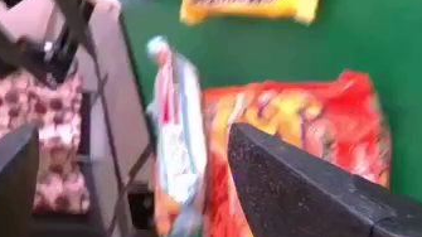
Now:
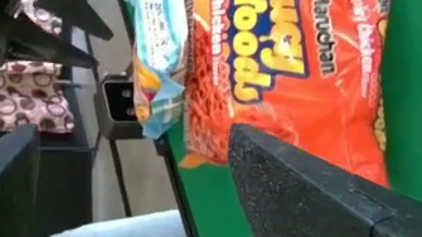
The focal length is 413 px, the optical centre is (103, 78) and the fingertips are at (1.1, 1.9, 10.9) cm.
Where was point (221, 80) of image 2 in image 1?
[237, 210]
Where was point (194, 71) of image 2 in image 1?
[212, 198]
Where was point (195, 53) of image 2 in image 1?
[214, 181]
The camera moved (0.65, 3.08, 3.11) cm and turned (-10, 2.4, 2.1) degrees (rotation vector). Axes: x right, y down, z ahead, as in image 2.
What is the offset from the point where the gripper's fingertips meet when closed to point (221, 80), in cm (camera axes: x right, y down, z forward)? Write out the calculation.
In image 1: (237, 210)
Lens distortion: small
Corrected for the turn = (237, 210) rotated by (10, -2.4, -2.1) degrees = (217, 129)
Parallax in y = 129 - 80 = 49 px
Pixels from centre = 129 - 78 = 51 px
Depth = (focal length · move down - pixels from centre · move ahead) / parallax = (413 · 3.08 - 51 · 3.11) / 49 = (1272.04 - 158.61) / 49 = 1113.43 / 49 = 22.7 cm
Right of the camera = (x - centre x) · depth / focal length = (221 - 103) · 22.7 / 413 = 6.5 cm
Down from the camera = (y - centre y) · depth / focal length = (80 - 78) · 22.7 / 413 = 0.1 cm
Offset = (right, down, depth) - fingertips = (6.5, 0.1, 22.7) - (1.1, 1.9, 10.9) = (5.4, -1.8, 11.8) cm
Between the fingers? no
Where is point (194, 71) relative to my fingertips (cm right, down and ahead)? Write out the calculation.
In image 1: (212, 198)
Lens distortion: small
Corrected for the turn = (212, 198) rotated by (10, -2.4, -2.1) degrees = (193, 119)
Parallax in y = 119 - 71 = 48 px
Pixels from centre = 119 - 78 = 41 px
Depth = (focal length · move down - pixels from centre · move ahead) / parallax = (413 · 3.08 - 41 · 3.11) / 48 = (1272.04 - 127.51) / 48 = 1144.53 / 48 = 23.8 cm
Right of the camera = (x - centre x) · depth / focal length = (194 - 103) · 23.8 / 413 = 5.2 cm
Down from the camera = (y - centre y) · depth / focal length = (71 - 78) · 23.8 / 413 = -0.4 cm
Offset = (right, down, depth) - fingertips = (5.2, -0.4, 23.8) - (1.1, 1.9, 10.9) = (4.1, -2.3, 12.9) cm
Between the fingers? no
